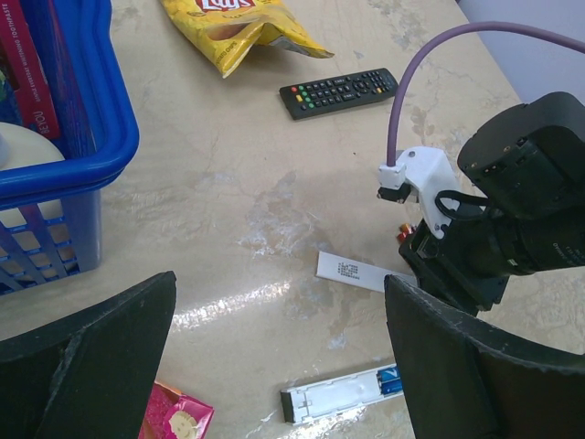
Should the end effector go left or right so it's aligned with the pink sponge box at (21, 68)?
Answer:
Left, that's it.
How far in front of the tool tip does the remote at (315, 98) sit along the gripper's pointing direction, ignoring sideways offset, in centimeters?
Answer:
Roughly 35.2 centimeters.
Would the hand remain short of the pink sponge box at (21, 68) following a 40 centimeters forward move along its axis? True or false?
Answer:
False
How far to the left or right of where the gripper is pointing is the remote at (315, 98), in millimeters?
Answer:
That's 33 millimeters to the right.
